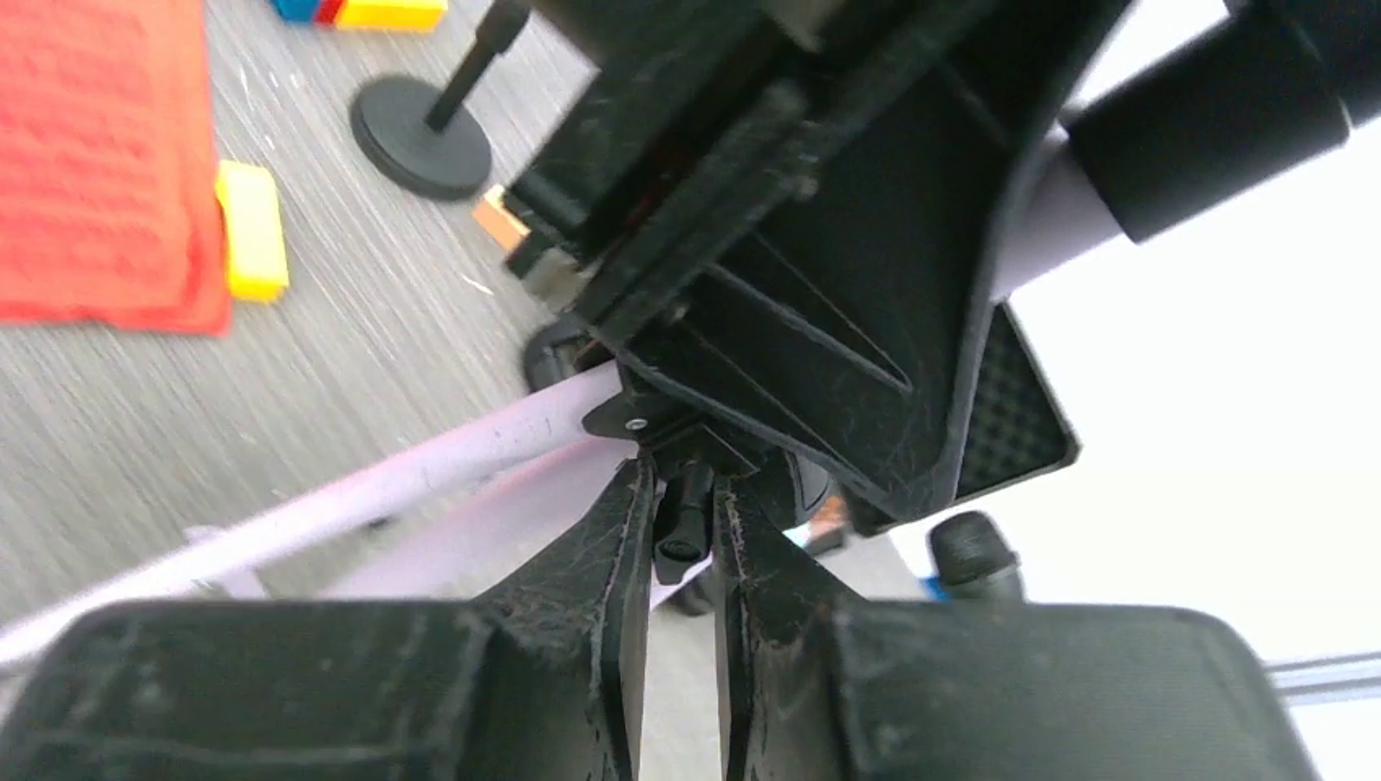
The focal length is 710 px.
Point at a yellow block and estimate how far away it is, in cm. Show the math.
Position in the image: (246, 187)
Endpoints: (243, 165), (261, 301)
Apparent span = sqrt((261 - 243)^2 + (301 - 165)^2) = 137 px
Physical span: about 7.8 cm
Depth = focal length * physical span / apparent span = 710 * 7.8 / 137 = 40.4 cm
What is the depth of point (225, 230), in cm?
38.7
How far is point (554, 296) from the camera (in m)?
0.095
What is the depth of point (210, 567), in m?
0.173
